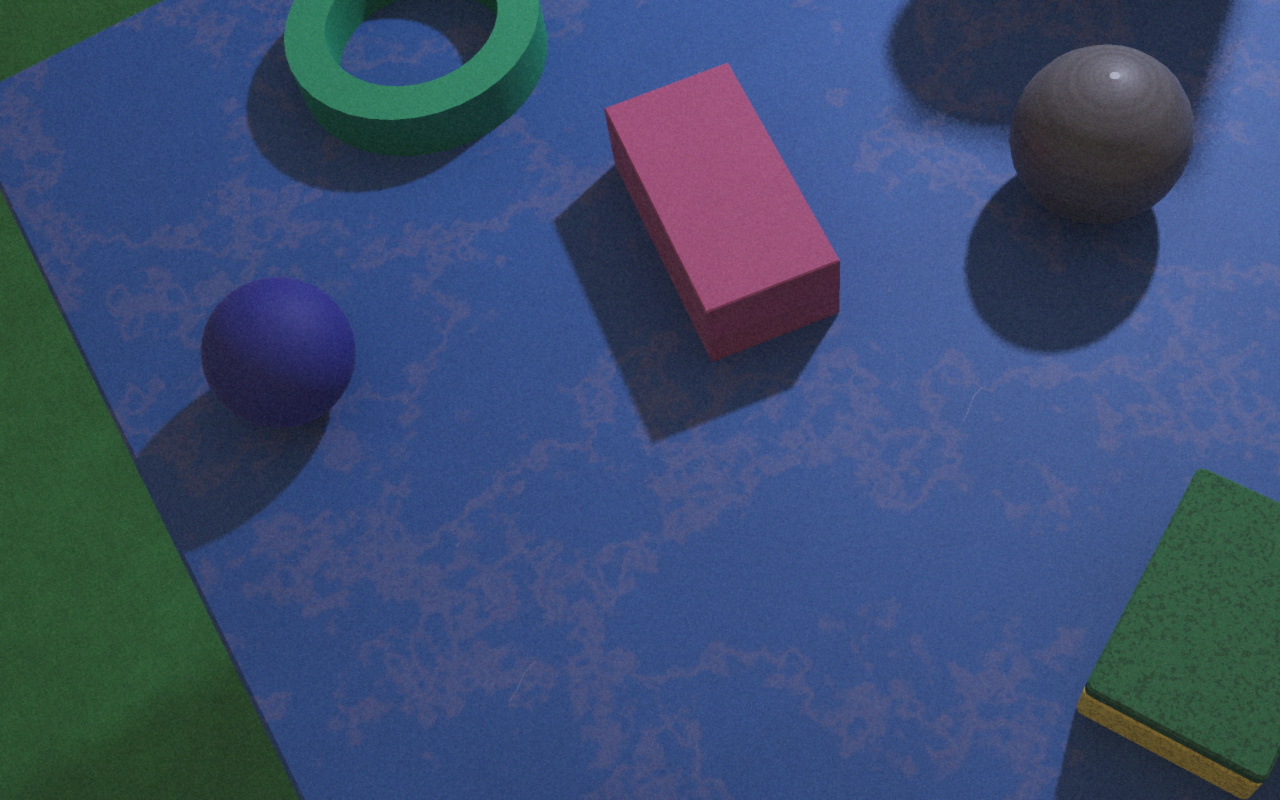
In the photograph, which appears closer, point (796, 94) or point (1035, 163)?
point (1035, 163)

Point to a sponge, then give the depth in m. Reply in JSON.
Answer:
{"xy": [1202, 641], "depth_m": 0.480}

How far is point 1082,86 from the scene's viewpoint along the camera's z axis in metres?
0.544

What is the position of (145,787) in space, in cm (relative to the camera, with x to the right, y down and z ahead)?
(-42.1, 33.0, 128.7)

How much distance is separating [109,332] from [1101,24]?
0.433 metres

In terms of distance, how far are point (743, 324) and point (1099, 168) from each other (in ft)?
0.459

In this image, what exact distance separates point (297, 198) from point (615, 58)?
0.493ft

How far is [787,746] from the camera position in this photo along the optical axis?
50.4cm

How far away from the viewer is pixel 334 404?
1.880ft

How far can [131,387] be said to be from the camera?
1.977ft

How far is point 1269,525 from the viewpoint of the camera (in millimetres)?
497

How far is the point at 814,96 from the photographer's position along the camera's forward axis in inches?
25.11

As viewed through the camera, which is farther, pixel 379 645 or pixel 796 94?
pixel 796 94

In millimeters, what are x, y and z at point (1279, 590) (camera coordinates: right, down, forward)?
(206, 61, 486)

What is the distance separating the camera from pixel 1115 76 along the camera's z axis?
1.778ft

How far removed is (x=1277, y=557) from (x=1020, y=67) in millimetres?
243

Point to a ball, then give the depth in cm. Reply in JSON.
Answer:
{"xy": [1101, 134], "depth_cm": 54.0}

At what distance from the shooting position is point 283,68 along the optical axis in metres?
0.678
